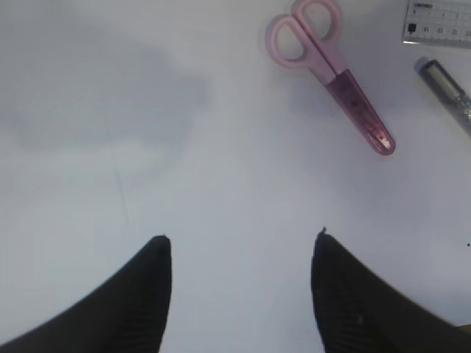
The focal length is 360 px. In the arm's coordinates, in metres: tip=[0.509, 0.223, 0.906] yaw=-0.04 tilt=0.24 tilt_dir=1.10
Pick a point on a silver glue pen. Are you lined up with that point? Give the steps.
Silver glue pen: pixel (445, 92)
Where the gripper would land: (219, 181)
Offset right in the image ≈ 0.155 m
Offset up in the image ≈ 0.063 m
Image right, in the arm's axes = (cos(yaw), sin(yaw)) = (cos(-0.04), sin(-0.04)) = (0.999, -0.040)
Image up, in the arm's axes = (-sin(yaw), cos(yaw)) = (0.040, 0.999)
Move = offset right × image right + offset up × image up = 0.155 × (0.999, -0.040) + 0.063 × (0.040, 0.999) = (0.157, 0.057) m
Goal = tip + move = (0.509, 0.223) + (0.157, 0.057) = (0.666, 0.280) m
Distance to move = √(0.157² + 0.057²) = 0.167 m
Lined up (within 0.02 m)? 0.167 ≥ 0.02, so no
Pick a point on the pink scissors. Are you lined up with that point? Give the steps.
Pink scissors: pixel (331, 70)
Where the gripper would land: (219, 181)
Offset right in the image ≈ 0.075 m
Offset up in the image ≈ 0.077 m
Image right, in the arm's axes = (cos(yaw), sin(yaw)) = (cos(-0.04), sin(-0.04)) = (0.999, -0.040)
Image up, in the arm's axes = (-sin(yaw), cos(yaw)) = (0.040, 0.999)
Move = offset right × image right + offset up × image up = 0.075 × (0.999, -0.040) + 0.077 × (0.040, 0.999) = (0.078, 0.074) m
Goal = tip + move = (0.509, 0.223) + (0.078, 0.074) = (0.587, 0.297) m
Distance to move = √(0.078² + 0.074²) = 0.108 m
Lined up (within 0.02 m)? 0.108 ≥ 0.02, so no
